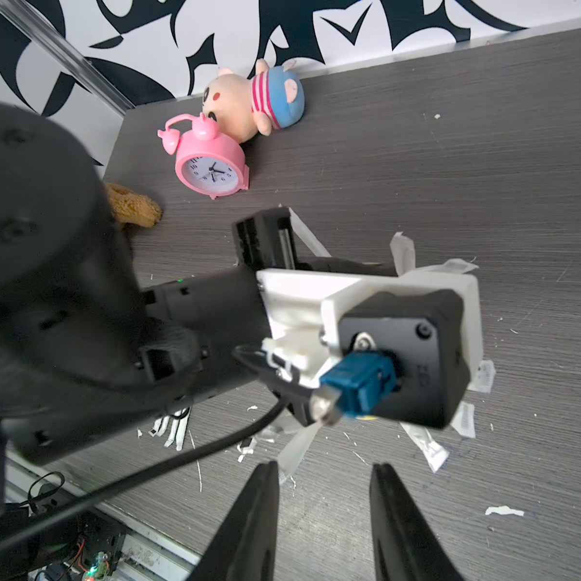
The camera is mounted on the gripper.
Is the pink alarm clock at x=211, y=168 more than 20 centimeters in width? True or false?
false

